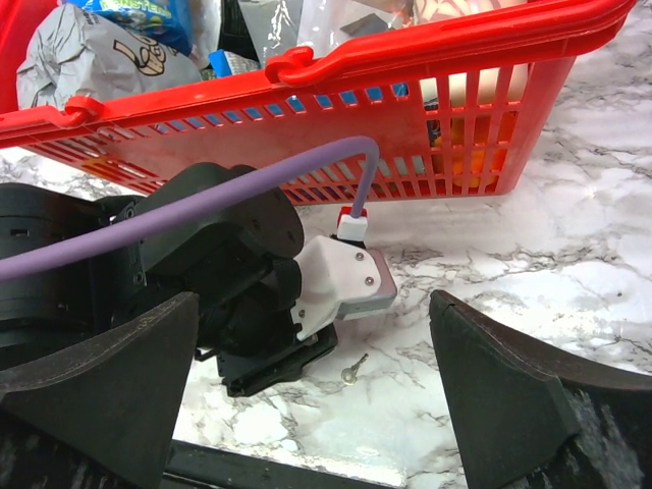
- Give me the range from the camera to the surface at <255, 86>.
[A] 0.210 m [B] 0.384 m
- A
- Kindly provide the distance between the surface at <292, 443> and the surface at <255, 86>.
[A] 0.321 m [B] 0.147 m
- A
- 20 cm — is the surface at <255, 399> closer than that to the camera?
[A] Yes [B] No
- B
